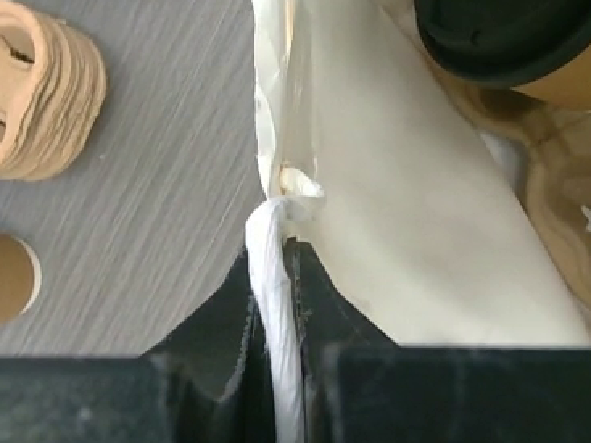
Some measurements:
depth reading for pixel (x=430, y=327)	8.3 inches
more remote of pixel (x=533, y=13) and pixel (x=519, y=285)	pixel (x=519, y=285)
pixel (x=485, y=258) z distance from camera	10.4 inches
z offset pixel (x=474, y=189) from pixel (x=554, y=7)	2.7 inches
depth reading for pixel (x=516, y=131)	12.1 inches
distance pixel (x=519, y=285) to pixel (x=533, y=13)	4.6 inches
